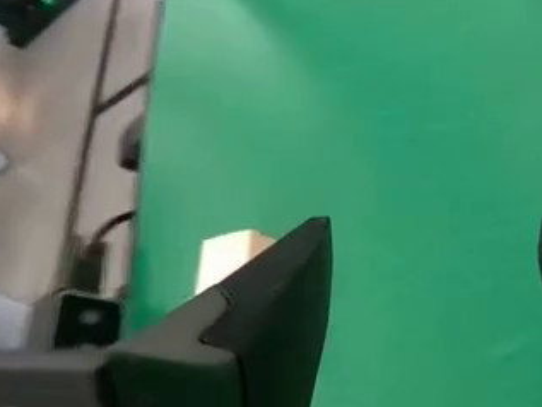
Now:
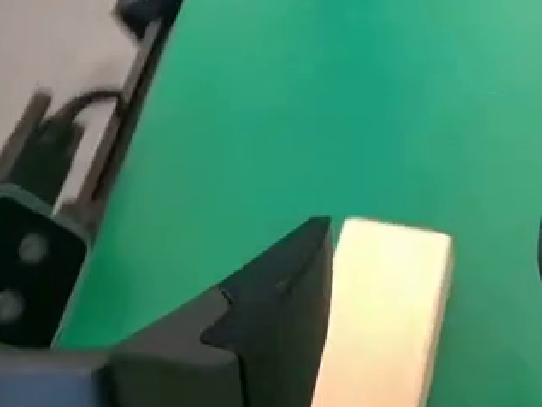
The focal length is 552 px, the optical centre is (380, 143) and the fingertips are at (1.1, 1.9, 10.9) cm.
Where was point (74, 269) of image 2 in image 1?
[119, 321]
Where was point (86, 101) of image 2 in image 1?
[109, 226]
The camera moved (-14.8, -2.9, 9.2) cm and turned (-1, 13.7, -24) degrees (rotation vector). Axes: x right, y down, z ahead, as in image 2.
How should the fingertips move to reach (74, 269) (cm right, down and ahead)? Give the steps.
Same point in image 1: (119, 321)
Lens distortion: small
Corrected for the turn = (119, 321) rotated by (1, -13.7, 24) degrees = (-123, 168)
Disparity in x = -123 - 74 = -197 px
Pixels from centre = -123 - 380 = -503 px
Depth = (focal length · move right - pixels from centre · move ahead) / disparity = (552 · (-14.8) - (-503) · 9.2) / (-197) = (-8169.6 - (-4627.6)) / (-197) = -3542 / (-197) = 18.0 cm
Right of the camera = (x - centre x) · depth / focal length = (74 - 380) · 18.0 / 552 = -10.0 cm
Down from the camera = (y - centre y) · depth / focal length = (269 - 143) · 18.0 / 552 = 4.1 cm
From the fingertips = (right, down, depth) - fingertips = (-10.0, 4.1, 18.0) - (1.1, 1.9, 10.9) = (-11.1, 2.2, 7.1) cm
Would the fingertips close on that exact spot? no
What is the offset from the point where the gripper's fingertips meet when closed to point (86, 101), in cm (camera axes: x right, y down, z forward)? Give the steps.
Same point in image 1: (109, 226)
Lens distortion: small
Corrected for the turn = (109, 226) rotated by (1, -13.7, 24) degrees = (-88, 62)
Disparity in x = -88 - 86 = -174 px
Pixels from centre = -88 - 380 = -468 px
Depth = (focal length · move right - pixels from centre · move ahead) / disparity = (552 · (-14.8) - (-468) · 9.2) / (-174) = (-8169.6 - (-4305.6)) / (-174) = -3864 / (-174) = 22.2 cm
Right of the camera = (x - centre x) · depth / focal length = (86 - 380) · 22.2 / 552 = -11.8 cm
Down from the camera = (y - centre y) · depth / focal length = (101 - 143) · 22.2 / 552 = -1.7 cm
From the fingertips = (right, down, depth) - fingertips = (-11.8, -1.7, 22.2) - (1.1, 1.9, 10.9) = (-12.9, -3.6, 11.3) cm
Would the fingertips close on that exact spot? no
